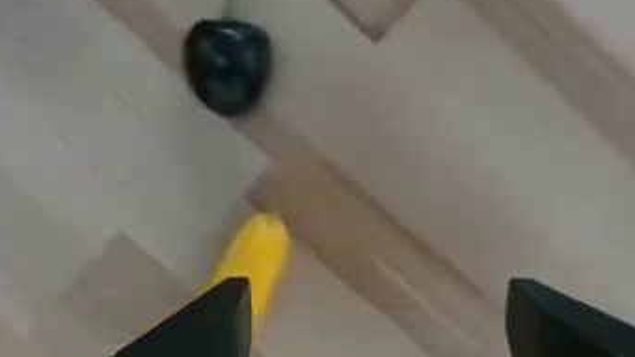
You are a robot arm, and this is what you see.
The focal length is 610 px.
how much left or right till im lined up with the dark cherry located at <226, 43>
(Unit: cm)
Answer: About 3.8 cm left, I think.
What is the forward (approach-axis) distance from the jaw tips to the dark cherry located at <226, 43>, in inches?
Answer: It's 2.3 in.
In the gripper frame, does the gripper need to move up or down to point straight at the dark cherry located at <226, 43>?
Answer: The gripper should go up.
